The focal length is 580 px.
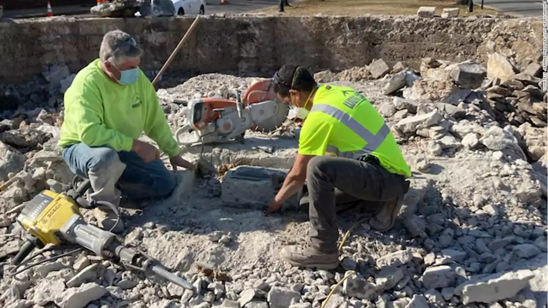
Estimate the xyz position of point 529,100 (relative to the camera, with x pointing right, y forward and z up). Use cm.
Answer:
(335, 762, 70)

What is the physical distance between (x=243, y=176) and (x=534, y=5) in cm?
1678

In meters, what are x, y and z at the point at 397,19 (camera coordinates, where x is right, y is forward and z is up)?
(2.04, 9.57, 2.22)

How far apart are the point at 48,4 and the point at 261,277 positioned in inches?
545

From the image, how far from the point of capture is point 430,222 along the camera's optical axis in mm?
4258

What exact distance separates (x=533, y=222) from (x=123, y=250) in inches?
118

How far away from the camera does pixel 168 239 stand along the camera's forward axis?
13.3ft

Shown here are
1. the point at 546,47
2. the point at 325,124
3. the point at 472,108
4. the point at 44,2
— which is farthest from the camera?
the point at 44,2

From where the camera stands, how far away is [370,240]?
398 centimetres

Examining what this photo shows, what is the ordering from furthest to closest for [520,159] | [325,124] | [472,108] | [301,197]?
[472,108] > [520,159] > [301,197] > [325,124]

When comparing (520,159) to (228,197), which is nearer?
(228,197)

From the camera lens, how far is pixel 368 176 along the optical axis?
3.68 metres

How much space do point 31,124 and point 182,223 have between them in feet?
14.9

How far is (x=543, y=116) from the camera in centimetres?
742

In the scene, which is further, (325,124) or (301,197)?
(301,197)

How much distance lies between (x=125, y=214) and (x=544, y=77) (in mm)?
6234

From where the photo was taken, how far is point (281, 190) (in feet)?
12.7

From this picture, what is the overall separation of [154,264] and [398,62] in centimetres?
645

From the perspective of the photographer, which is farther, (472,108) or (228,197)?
(472,108)

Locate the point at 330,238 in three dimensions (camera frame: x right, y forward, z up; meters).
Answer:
(0.35, 3.64, -0.53)

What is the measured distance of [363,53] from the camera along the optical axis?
978cm

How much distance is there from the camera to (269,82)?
5.59 metres

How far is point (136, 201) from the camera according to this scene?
466 cm
